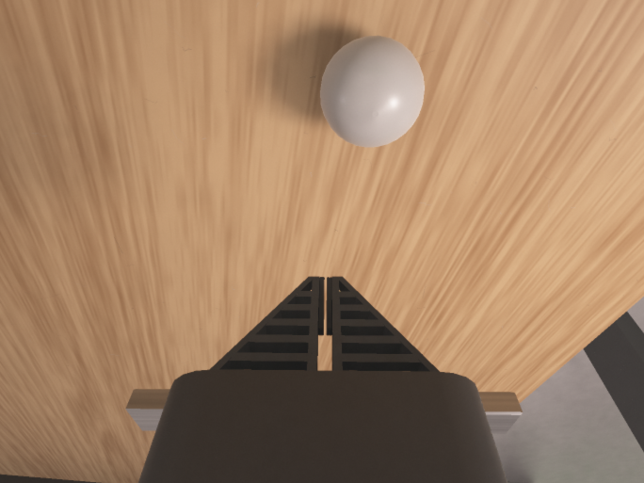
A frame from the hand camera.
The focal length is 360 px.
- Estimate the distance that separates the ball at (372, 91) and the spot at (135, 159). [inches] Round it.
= 7
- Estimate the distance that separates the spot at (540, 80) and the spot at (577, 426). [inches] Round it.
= 93
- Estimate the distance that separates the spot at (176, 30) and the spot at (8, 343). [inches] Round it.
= 17
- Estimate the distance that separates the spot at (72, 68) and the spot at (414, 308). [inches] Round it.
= 13
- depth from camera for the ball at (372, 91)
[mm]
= 175
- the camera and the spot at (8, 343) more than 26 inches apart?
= No.
